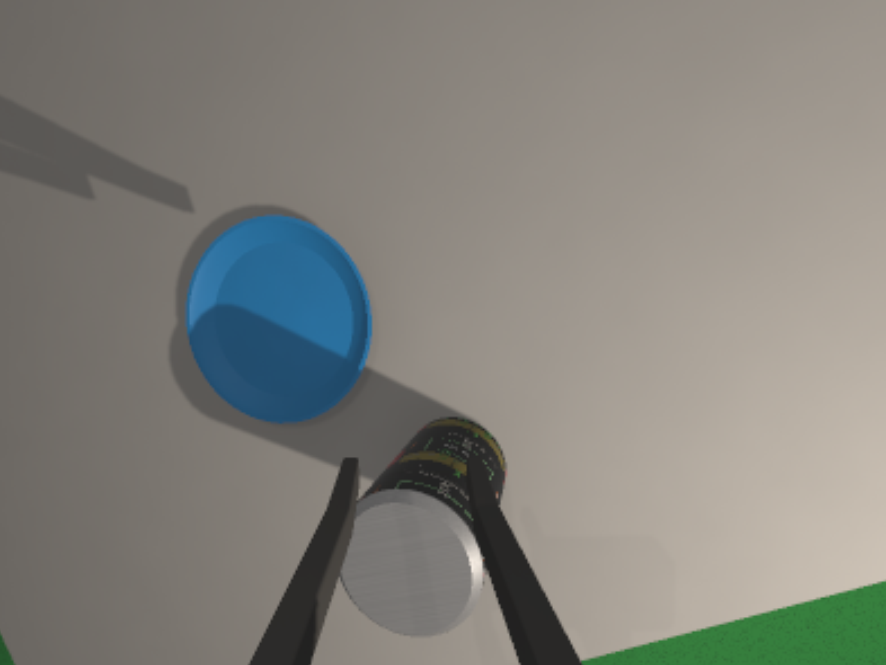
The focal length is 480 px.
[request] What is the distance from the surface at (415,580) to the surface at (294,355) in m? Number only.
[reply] 0.185
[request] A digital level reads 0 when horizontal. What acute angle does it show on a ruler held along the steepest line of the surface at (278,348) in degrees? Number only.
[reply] 0
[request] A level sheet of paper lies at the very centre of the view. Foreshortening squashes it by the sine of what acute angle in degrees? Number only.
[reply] 77
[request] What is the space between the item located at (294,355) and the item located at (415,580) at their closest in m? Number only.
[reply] 0.052
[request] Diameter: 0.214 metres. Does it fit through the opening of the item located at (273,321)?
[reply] No.
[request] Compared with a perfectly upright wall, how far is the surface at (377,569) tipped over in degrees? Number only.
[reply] 90
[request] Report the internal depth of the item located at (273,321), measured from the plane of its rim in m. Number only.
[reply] 0.009
